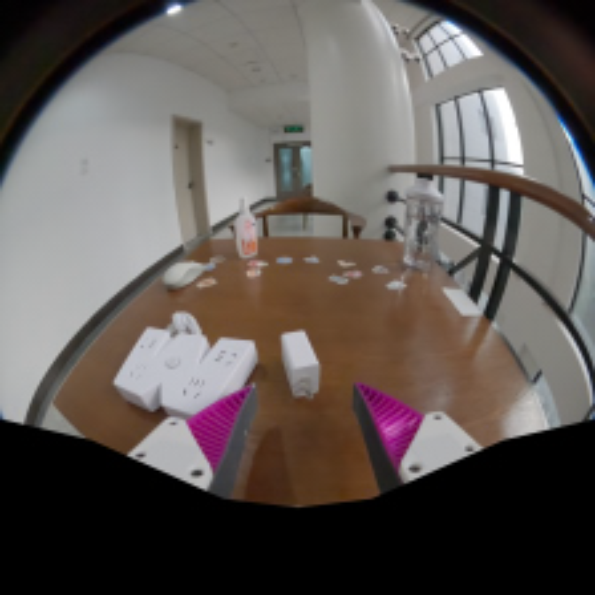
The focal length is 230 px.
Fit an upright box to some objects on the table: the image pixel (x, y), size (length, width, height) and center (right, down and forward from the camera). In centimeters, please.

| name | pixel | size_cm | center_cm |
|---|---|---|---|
| white power adapter | [301, 365] | [4.9, 2.9, 4.8] | [0.0, 7.1, 22.5] |

